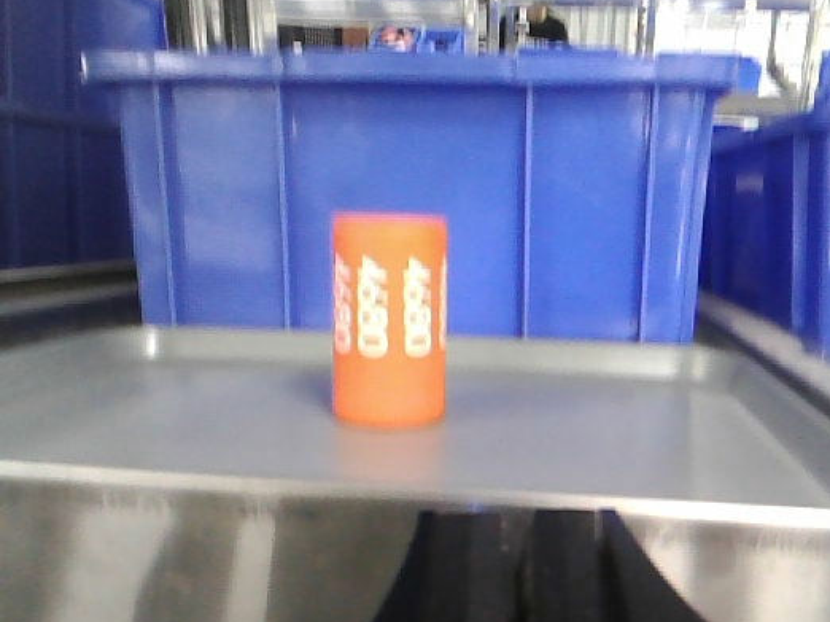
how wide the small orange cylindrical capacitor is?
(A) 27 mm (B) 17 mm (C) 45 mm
C
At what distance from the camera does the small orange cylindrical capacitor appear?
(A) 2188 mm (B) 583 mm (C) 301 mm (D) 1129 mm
C
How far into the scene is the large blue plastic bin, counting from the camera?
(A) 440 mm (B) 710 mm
A
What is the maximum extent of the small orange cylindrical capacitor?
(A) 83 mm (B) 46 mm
A
